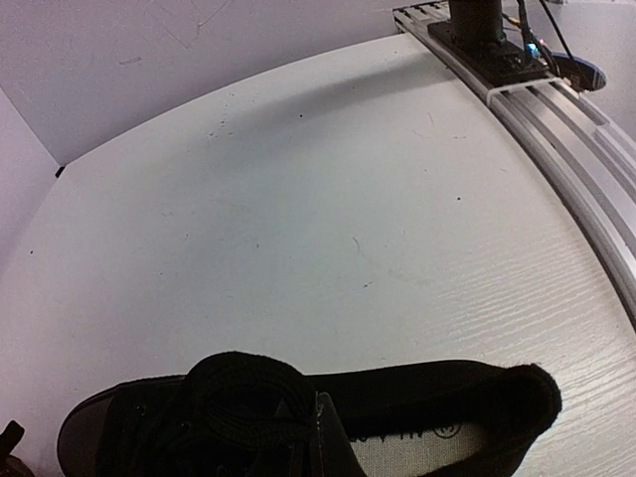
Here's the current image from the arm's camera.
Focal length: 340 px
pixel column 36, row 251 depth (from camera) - 38.8 cm
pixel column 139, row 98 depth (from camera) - 53.2 cm
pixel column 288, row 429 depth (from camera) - 7.1 cm
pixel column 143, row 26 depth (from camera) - 43.6 cm
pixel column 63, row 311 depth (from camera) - 27.9 cm
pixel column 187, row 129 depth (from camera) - 43.7 cm
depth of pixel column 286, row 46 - 48.7 cm
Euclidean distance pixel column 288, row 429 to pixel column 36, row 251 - 51.0 cm
